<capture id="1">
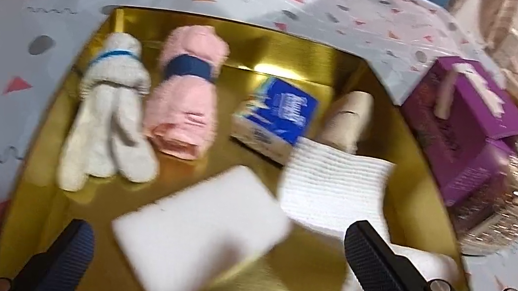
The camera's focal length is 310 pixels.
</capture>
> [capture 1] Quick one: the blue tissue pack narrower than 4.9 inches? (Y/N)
Y
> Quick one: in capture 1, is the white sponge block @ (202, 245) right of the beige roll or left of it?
left
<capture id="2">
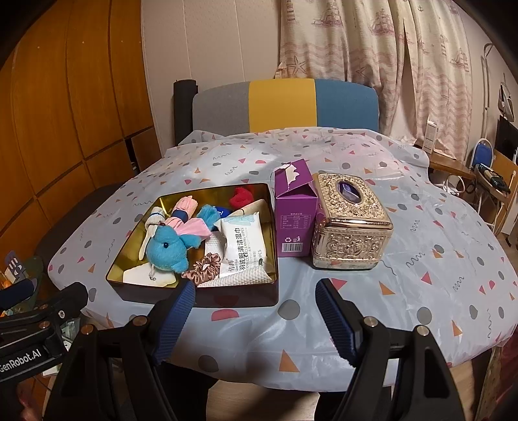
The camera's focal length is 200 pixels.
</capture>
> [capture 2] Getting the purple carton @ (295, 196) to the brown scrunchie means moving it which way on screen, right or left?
left
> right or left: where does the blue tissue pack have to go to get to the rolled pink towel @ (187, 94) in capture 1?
left
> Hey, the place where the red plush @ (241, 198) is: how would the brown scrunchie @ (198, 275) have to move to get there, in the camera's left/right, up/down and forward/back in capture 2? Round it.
right by 2 inches; up by 5 inches; forward by 5 inches
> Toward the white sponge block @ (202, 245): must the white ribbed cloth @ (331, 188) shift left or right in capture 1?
left
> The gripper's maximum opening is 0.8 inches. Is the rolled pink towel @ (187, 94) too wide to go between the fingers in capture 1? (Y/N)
Y
